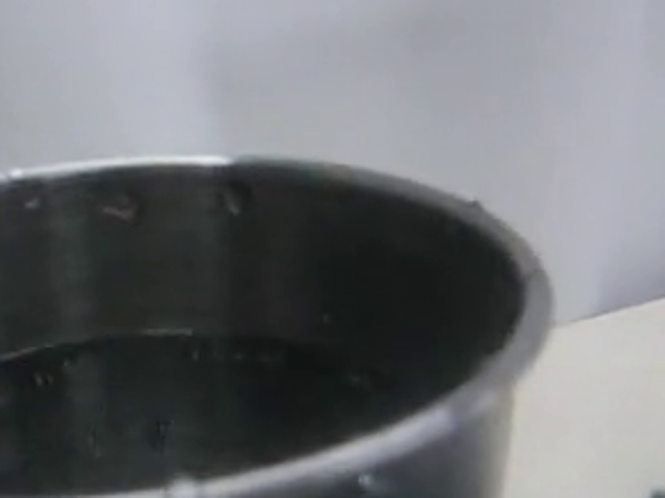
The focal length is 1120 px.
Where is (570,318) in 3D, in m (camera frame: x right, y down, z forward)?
(0.089, 0.027, 0.438)

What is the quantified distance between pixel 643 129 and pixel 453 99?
0.085m

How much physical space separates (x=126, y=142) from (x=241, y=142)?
0.124 ft

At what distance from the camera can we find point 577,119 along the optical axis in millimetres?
417

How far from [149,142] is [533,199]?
0.150 meters

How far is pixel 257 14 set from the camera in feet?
1.133

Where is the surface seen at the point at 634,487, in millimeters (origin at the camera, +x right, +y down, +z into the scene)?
(87, 70, 336)

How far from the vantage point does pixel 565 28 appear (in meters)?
0.404

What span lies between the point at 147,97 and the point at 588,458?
173 mm

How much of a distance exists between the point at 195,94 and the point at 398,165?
0.079 metres

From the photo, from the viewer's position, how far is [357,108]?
0.372 m

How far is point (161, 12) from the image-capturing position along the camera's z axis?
0.330m

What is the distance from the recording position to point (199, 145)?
0.348m

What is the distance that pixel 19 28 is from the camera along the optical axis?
12.23 inches

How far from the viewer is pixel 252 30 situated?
34.6cm

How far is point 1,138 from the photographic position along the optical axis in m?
0.317

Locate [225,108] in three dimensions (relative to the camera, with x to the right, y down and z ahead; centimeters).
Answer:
(-3.3, -4.3, 34.8)
